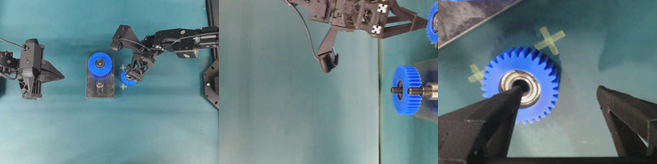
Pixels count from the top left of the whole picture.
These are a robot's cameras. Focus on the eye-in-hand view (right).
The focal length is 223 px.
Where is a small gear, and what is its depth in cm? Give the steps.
Pixel: (541, 68)
Edges: (494, 58), (553, 107)
Apparent size = √((553 − 494)² + (107 − 58)²) = 77 px
Real size ≈ 6.1 cm
Distance = focal length × real size / apparent size = 223 × 6.1 / 77 = 17.7 cm
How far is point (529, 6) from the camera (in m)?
0.17
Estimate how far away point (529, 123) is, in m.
0.21
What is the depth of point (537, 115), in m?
0.18
